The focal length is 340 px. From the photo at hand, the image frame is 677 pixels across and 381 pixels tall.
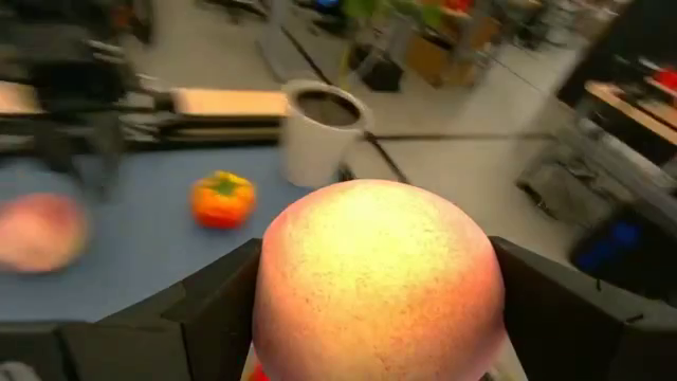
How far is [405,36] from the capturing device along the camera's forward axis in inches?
118.85

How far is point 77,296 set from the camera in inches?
13.48

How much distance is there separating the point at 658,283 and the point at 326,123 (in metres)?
2.10

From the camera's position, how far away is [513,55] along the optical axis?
3867 mm

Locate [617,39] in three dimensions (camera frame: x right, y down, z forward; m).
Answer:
(2.152, -1.180, 2.626)

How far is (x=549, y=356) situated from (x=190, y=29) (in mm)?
2960

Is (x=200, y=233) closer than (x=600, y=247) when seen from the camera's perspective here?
Yes

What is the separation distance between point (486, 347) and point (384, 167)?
193.1 cm

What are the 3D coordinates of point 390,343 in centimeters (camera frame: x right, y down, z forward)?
(1.1, 3.4, 7.5)

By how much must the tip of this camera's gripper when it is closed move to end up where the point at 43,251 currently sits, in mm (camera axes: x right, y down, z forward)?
(-297, 39, 218)

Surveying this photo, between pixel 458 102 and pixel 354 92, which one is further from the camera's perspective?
pixel 458 102

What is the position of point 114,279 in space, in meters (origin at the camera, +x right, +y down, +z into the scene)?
(-0.243, 0.095, 0.364)

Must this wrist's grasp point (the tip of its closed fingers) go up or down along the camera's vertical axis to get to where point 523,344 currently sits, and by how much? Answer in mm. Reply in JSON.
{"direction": "down", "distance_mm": 19}

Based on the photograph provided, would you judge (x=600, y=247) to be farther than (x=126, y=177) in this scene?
Yes

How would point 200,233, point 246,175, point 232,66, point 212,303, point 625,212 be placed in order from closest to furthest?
point 212,303 → point 200,233 → point 246,175 → point 625,212 → point 232,66

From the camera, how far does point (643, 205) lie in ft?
5.44

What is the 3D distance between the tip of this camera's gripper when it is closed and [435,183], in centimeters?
201.3

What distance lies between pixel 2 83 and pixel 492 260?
365 mm

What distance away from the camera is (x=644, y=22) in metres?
2.48

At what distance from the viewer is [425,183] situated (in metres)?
2.01

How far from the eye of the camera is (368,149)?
6.790ft

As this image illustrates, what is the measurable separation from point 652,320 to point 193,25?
9.914ft

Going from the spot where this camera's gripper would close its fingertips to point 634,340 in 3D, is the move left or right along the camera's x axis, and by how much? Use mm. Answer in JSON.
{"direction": "right", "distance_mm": 38}

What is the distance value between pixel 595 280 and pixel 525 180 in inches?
101.82

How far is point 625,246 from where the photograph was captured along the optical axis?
1765 millimetres

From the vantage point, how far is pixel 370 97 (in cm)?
254.2

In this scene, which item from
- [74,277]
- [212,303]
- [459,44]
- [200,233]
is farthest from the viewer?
[459,44]
